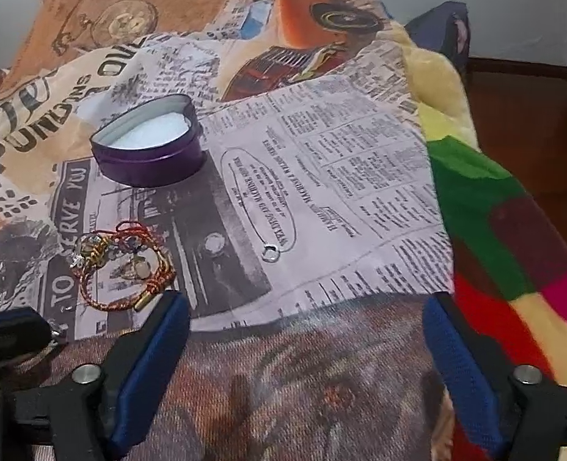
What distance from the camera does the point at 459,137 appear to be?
0.32 metres

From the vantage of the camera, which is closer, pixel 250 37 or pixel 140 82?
pixel 140 82

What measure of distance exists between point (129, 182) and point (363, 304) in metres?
0.21

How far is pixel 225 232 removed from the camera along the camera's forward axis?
0.23 meters

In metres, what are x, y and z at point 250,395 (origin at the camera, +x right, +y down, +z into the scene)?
(-0.015, 0.072, 0.154)

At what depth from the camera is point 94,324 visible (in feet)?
0.60

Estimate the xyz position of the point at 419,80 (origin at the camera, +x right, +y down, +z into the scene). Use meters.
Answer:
(0.190, -0.209, 0.477)

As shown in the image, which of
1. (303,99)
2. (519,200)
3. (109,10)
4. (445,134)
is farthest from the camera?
(109,10)

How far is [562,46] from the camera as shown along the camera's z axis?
144.5cm

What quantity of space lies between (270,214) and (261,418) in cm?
13.0

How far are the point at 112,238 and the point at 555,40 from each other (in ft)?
7.18

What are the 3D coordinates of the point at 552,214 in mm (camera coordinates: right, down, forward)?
(853, -34, 980)

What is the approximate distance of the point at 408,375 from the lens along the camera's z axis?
0.517 ft

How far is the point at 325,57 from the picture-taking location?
0.44 m

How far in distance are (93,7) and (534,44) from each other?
6.432ft

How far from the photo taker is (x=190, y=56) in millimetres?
414

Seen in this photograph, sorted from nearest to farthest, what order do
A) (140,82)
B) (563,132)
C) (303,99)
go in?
(303,99) < (140,82) < (563,132)

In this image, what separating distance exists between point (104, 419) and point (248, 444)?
9.0cm

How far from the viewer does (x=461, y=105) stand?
484mm

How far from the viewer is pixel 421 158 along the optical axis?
0.28m

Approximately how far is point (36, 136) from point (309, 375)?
33.4 centimetres

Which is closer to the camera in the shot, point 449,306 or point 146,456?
point 449,306

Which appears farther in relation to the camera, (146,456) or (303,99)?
(303,99)
